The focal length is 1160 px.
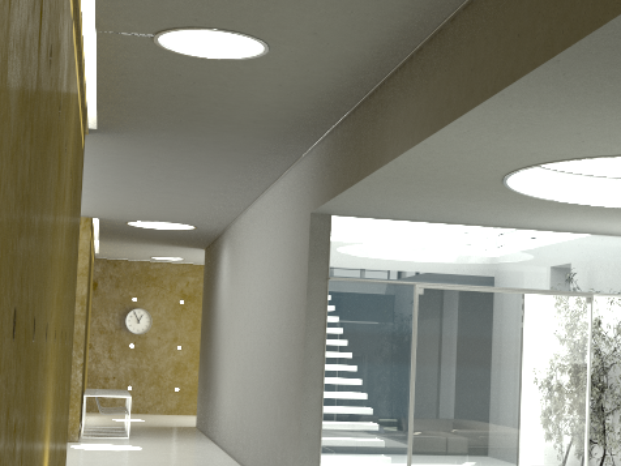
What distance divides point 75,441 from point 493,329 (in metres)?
8.33

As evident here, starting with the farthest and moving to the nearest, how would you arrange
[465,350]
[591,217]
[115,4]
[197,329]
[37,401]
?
[197,329] → [465,350] → [591,217] → [115,4] → [37,401]

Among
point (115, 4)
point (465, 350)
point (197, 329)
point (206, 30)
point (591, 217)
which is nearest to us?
point (115, 4)

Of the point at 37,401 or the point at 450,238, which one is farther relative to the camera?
the point at 450,238

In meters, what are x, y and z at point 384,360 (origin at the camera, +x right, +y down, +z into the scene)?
(0.68, 1.18, 10.65)

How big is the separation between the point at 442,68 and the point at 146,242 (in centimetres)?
1492

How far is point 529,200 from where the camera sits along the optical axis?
912 centimetres

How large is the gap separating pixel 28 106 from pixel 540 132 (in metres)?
3.73

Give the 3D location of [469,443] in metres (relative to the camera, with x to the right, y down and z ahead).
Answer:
(1.48, 1.97, 10.67)

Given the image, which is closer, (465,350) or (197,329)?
(465,350)

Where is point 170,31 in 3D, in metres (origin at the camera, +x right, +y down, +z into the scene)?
(-0.83, -1.20, 7.08)

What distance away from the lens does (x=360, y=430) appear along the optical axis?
34.6ft

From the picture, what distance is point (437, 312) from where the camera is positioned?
10.7m

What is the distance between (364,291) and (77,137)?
339 cm

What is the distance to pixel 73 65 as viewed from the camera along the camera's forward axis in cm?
679

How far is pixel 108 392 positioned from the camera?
1964 cm

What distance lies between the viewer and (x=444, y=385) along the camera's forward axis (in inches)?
421

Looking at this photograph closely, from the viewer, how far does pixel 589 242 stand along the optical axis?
11118mm

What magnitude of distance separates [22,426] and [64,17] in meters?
2.13

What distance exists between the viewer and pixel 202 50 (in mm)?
7637

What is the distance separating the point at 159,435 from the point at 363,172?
37.9ft

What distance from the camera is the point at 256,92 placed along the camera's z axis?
8578 millimetres

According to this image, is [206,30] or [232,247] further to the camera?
[232,247]
